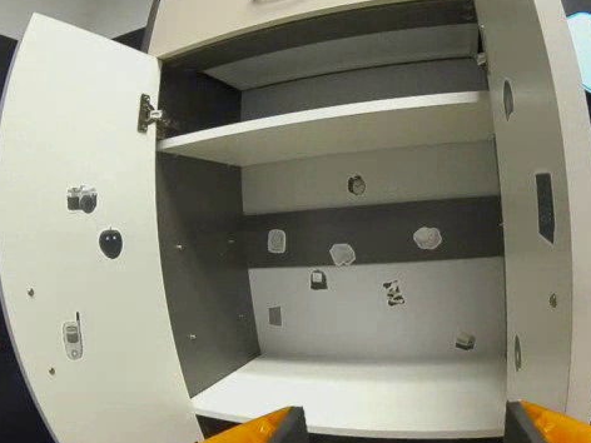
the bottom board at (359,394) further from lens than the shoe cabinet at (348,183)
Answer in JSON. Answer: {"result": false}
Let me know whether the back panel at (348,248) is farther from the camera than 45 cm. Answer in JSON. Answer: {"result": false}
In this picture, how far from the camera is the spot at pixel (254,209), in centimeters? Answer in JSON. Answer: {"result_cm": 33.6}
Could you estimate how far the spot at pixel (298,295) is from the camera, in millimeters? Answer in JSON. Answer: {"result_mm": 321}
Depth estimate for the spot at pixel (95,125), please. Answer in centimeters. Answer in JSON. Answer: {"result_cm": 19.5}
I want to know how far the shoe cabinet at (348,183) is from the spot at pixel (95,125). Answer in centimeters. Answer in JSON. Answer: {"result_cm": 18.9}
